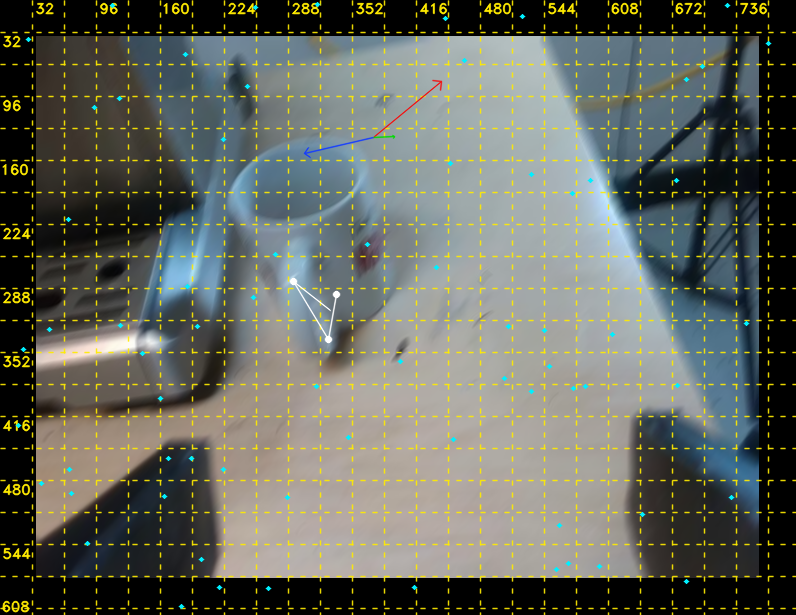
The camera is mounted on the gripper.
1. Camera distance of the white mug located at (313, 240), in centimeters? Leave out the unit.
39.2
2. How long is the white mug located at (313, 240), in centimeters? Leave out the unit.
12.2
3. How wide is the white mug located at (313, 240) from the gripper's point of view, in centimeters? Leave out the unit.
7.6
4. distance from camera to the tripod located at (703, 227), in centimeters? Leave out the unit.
128.3
